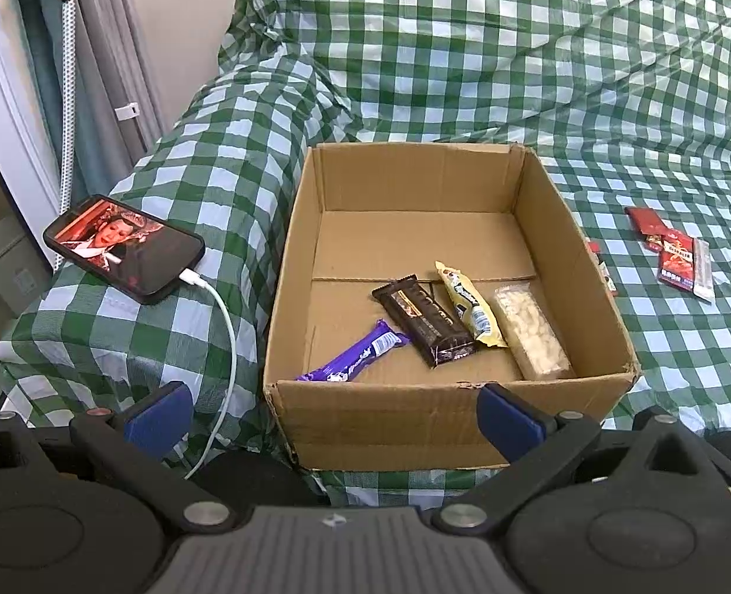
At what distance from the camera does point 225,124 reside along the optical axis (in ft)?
1.597

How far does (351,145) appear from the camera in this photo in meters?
0.508

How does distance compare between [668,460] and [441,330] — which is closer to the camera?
[668,460]

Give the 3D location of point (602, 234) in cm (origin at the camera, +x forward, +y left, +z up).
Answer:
(57.5, -35.3, 8.8)

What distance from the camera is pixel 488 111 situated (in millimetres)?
708

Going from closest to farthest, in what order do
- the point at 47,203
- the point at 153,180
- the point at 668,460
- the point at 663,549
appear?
the point at 663,549
the point at 668,460
the point at 153,180
the point at 47,203

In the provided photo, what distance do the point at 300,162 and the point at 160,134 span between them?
2.168 feet

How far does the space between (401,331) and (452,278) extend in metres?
0.079

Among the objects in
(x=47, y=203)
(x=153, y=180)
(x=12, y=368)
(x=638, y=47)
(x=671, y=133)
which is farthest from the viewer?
(x=47, y=203)

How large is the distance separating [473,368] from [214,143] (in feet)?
1.220

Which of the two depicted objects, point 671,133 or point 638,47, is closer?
point 638,47

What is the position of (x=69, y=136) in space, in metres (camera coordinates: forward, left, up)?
(0.607, 0.523, 0.283)

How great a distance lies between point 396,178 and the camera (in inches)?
21.25

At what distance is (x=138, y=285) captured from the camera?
29.7cm

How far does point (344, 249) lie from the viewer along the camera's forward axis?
1.715 ft

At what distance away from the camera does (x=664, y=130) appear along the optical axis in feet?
2.232

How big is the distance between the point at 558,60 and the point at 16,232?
140.0 cm

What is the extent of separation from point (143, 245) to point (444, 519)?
1.106 feet

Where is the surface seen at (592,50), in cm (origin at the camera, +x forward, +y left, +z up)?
(63.2, -42.8, 44.4)

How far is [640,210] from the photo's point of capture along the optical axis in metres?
0.593

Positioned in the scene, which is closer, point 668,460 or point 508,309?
point 668,460

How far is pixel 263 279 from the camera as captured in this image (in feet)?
1.403

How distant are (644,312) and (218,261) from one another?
1.629ft
